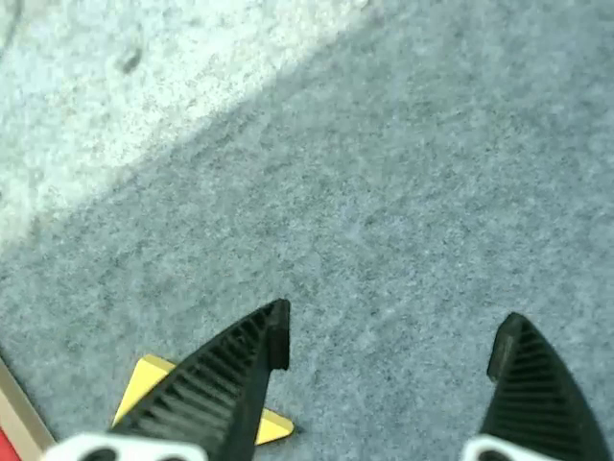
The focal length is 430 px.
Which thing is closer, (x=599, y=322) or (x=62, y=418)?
(x=599, y=322)

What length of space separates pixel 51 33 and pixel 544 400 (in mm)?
228

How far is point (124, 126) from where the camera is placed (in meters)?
0.186

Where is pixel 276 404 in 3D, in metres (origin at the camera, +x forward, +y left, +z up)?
(0.181, 0.017, -0.073)

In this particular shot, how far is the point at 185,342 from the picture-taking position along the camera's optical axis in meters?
0.184

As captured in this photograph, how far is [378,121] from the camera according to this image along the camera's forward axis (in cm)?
17.5

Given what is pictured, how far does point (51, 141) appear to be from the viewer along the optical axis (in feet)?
0.621

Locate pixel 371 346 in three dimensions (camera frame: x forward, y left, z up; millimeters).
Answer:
(177, -22, -47)

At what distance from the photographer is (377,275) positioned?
0.176 m

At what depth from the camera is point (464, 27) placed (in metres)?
0.171

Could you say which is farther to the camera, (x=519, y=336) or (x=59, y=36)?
(x=59, y=36)

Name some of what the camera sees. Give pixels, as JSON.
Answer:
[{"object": "yellow triangle", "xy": [144, 379]}]

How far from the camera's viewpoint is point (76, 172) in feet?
0.617

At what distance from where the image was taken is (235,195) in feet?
0.594

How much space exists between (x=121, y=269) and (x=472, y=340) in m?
0.149

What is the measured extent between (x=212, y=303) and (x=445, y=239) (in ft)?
0.327

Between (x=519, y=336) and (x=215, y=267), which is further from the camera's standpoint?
(x=215, y=267)

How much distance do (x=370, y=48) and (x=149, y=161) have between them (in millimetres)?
103
